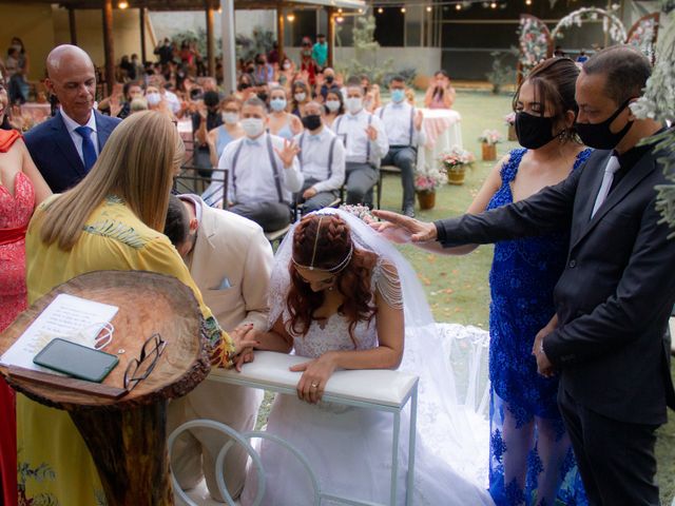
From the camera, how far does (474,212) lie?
302cm

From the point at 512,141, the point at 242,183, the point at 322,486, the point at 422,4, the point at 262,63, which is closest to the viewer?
the point at 322,486

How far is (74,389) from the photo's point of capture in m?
1.68

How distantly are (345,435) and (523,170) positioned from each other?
4.13 feet

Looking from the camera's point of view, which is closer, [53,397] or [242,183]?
[53,397]

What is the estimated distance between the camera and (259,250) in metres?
2.87

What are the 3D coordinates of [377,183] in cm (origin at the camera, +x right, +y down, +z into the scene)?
(51, -89, 920)

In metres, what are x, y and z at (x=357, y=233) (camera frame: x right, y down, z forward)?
(0.07, -0.07, 2.67)

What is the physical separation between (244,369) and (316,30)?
31723mm

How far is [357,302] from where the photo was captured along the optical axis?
2.65 m

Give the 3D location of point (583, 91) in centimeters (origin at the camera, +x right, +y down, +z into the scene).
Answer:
(75, -49, 217)

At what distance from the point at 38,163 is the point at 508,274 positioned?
86.0 inches

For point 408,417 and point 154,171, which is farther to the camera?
point 408,417

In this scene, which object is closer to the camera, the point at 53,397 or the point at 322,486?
the point at 53,397

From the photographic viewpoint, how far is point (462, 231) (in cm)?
271

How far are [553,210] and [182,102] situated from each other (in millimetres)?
10840

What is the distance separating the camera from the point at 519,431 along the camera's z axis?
294 cm

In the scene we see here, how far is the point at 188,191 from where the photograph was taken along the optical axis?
253 inches

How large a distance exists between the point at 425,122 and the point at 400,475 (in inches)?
366

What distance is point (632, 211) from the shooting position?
206cm

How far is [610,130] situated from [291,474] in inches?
66.7

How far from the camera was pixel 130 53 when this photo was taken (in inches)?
943

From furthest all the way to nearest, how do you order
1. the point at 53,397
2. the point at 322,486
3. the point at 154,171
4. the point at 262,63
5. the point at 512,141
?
1. the point at 262,63
2. the point at 512,141
3. the point at 322,486
4. the point at 154,171
5. the point at 53,397
